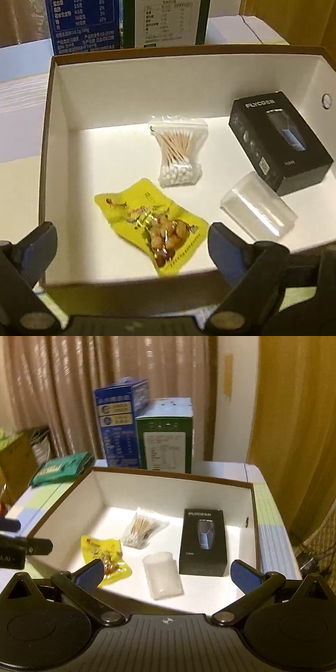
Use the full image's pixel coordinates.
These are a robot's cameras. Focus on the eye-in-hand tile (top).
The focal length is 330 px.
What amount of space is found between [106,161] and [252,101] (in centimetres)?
19.9

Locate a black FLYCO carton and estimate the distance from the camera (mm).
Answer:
(279,141), 367 mm

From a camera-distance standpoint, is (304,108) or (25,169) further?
(304,108)

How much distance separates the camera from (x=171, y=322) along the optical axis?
6.2cm

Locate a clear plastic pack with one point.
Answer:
(259, 211)

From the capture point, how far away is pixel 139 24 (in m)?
0.40

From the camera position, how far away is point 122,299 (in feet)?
0.70

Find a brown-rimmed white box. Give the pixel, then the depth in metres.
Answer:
[49, 114], 0.276 metres

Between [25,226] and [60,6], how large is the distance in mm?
264

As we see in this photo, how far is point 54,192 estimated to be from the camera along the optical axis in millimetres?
257

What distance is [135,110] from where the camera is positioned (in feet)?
1.32

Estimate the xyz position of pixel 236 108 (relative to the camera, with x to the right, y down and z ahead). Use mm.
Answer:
(88, -74, 404)

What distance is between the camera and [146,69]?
13.99 inches

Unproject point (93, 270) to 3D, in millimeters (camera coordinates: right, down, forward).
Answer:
(-71, 102, 304)

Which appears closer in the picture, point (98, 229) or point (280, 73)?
point (98, 229)

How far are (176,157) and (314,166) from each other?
0.16 meters

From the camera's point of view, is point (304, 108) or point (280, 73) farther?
point (304, 108)

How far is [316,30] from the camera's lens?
2.561 ft

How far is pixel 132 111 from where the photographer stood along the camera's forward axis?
0.40 m

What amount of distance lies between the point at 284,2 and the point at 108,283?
738 millimetres

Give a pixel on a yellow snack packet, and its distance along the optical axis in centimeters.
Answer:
[151,227], 31.9 centimeters
